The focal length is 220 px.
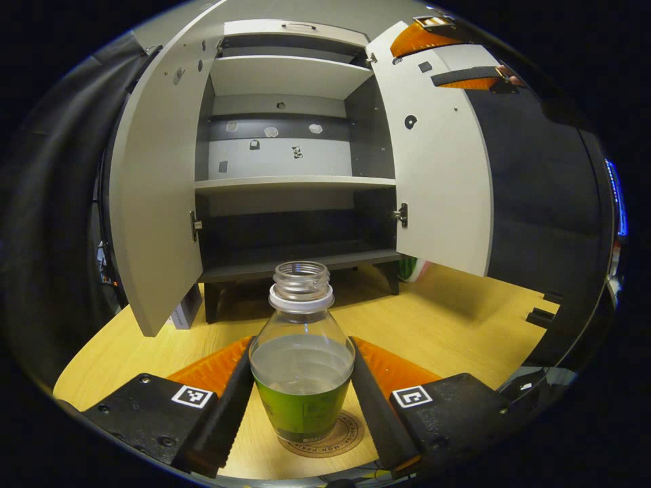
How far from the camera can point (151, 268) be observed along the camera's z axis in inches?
6.96

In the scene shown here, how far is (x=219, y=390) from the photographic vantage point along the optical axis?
70mm

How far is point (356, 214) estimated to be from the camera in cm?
68.4

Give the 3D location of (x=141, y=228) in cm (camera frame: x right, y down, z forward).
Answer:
(-18.1, -1.8, 15.7)

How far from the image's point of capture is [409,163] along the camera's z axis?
0.426 metres

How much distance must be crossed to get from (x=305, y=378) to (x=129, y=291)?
18.0 centimetres

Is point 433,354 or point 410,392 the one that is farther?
point 433,354

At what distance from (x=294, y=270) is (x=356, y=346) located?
0.238ft

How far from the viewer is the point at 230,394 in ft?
0.227

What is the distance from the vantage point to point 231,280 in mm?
402

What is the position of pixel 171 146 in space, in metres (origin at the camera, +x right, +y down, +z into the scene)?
(-0.205, -0.156, 0.212)

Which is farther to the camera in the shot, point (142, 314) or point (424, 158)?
point (424, 158)

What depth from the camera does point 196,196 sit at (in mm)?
372

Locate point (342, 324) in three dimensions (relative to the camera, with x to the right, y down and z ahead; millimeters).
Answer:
(40, 192, 429)

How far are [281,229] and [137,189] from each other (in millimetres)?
504

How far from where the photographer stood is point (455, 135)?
0.293 meters

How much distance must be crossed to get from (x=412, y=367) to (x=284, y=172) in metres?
0.661

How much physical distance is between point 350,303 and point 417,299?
0.580 ft

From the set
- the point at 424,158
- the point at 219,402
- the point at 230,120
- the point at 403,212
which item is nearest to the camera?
the point at 219,402

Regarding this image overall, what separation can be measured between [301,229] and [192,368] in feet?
1.960

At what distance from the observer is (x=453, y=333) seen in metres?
0.357

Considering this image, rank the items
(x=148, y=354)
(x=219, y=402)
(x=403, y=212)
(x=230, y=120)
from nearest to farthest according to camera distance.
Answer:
(x=219, y=402)
(x=148, y=354)
(x=403, y=212)
(x=230, y=120)

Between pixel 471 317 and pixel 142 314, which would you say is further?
pixel 471 317
